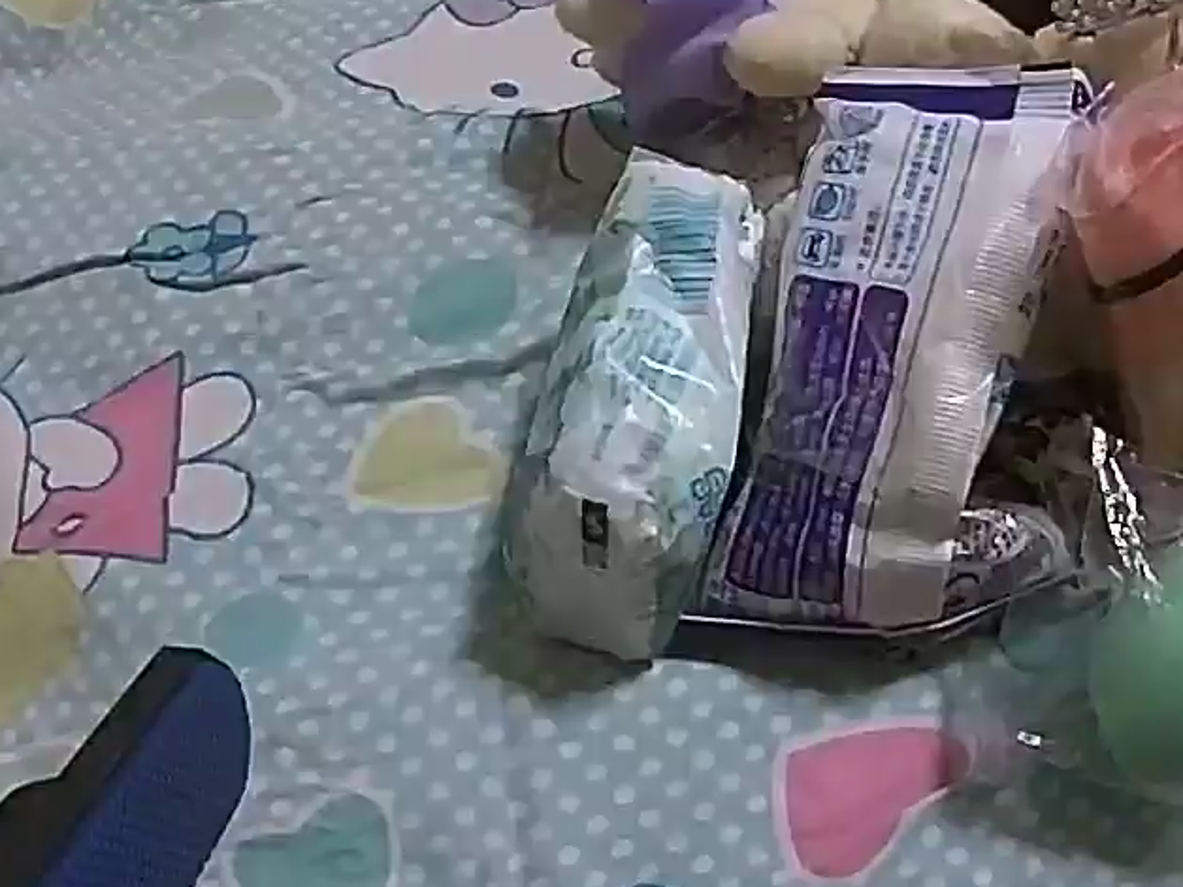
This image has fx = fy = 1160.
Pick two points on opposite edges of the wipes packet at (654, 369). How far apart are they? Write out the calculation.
True size ≈ 8.4 cm
Edge pixels: (571, 640), (714, 176)
Size in the image = √((714 - 571)² + (640 - 176)²) = 486 px
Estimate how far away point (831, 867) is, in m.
0.184
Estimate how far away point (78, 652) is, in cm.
18.8
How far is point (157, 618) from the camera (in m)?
0.192
